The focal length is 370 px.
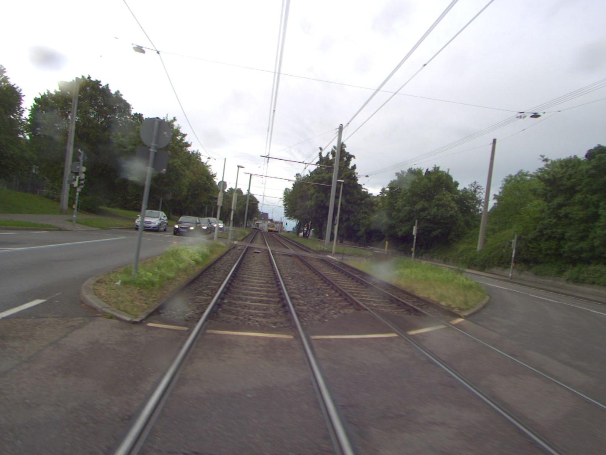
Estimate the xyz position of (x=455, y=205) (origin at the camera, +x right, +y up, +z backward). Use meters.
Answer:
(17.12, 2.32, -41.47)

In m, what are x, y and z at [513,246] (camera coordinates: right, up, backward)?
(16.30, -1.40, -28.40)

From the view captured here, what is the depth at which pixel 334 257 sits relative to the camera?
26.3m

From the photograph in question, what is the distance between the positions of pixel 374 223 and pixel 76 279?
58.0m

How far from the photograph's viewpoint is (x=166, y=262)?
979 centimetres

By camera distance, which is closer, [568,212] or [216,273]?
[216,273]

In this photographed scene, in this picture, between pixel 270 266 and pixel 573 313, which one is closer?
pixel 573 313

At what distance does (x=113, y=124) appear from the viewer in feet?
126

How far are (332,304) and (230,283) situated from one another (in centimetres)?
284

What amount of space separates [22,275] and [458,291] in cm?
1143

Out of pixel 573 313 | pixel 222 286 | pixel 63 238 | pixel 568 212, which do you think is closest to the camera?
pixel 222 286

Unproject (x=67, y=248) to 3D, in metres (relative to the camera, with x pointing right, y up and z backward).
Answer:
(-7.97, -0.69, -12.90)

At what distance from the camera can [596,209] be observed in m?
23.4

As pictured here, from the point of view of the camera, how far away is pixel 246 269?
14.2 metres

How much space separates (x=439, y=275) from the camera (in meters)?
16.4

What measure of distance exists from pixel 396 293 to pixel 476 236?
32590 millimetres

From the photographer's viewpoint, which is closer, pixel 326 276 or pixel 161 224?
pixel 326 276

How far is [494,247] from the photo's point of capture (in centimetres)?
3326

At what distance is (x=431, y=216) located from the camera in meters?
42.8

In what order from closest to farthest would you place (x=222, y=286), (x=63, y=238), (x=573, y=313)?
1. (x=222, y=286)
2. (x=573, y=313)
3. (x=63, y=238)

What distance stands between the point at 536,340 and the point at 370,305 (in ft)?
12.8

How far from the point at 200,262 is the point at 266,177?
2173cm

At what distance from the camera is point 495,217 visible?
154 feet
